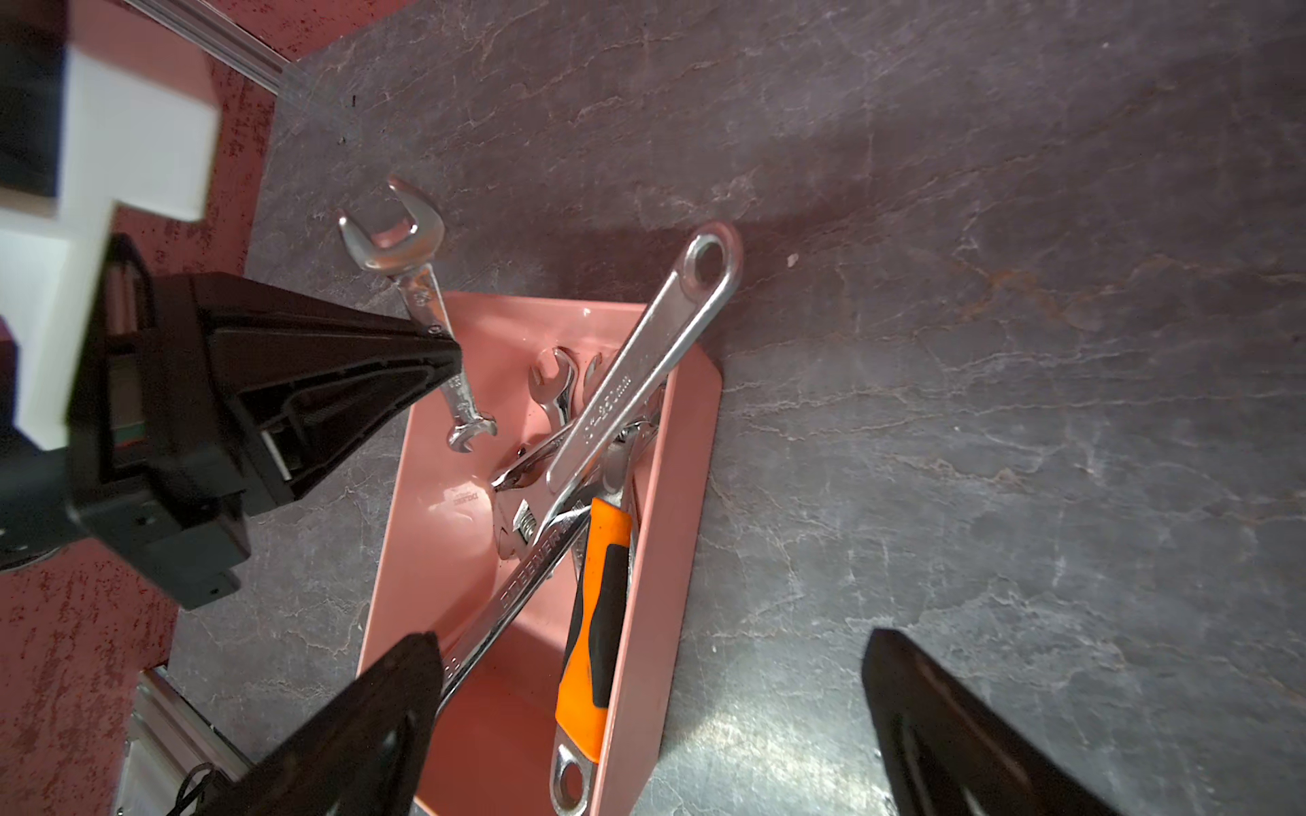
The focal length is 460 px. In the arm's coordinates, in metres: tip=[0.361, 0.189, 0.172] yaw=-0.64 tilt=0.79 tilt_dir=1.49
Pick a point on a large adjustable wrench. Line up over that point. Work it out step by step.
Large adjustable wrench: at (637, 375)
Spot straight below the gripper: (797, 563)
Offset right in the picture ~ -0.046 m
Offset up in the picture ~ 0.078 m
Picture right, in the arm's axes = (cos(yaw), sin(yaw)) = (cos(-0.64), sin(-0.64)) = (0.802, -0.597)
Picture up, in the arm's axes = (-sin(yaw), cos(yaw)) = (0.597, 0.802)
Move = offset right * picture right + offset up * picture up = -0.046 * (0.802, -0.597) + 0.078 * (0.597, 0.802) = (0.010, 0.090) m
Target = tip + move = (0.361, 0.189) + (0.010, 0.090) = (0.371, 0.279) m
Length of the move = sqrt(0.010**2 + 0.090**2) = 0.091 m
Already lined up (within 0.02 m)? 0.091 >= 0.02, so no
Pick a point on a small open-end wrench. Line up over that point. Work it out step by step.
Small open-end wrench: at (420, 283)
Spot straight below the gripper: (797, 563)
Offset right in the picture ~ -0.114 m
Offset up in the picture ~ 0.108 m
Picture right, in the arm's axes = (cos(yaw), sin(yaw)) = (cos(-0.64), sin(-0.64)) = (0.802, -0.597)
Picture up, in the arm's axes = (-sin(yaw), cos(yaw)) = (0.597, 0.802)
Move = offset right * picture right + offset up * picture up = -0.114 * (0.802, -0.597) + 0.108 * (0.597, 0.802) = (-0.027, 0.155) m
Target = tip + move = (0.361, 0.189) + (-0.027, 0.155) = (0.334, 0.344) m
Length of the move = sqrt((-0.027)**2 + 0.155**2) = 0.157 m
Already lined up (within 0.02 m)? 0.157 >= 0.02, so no
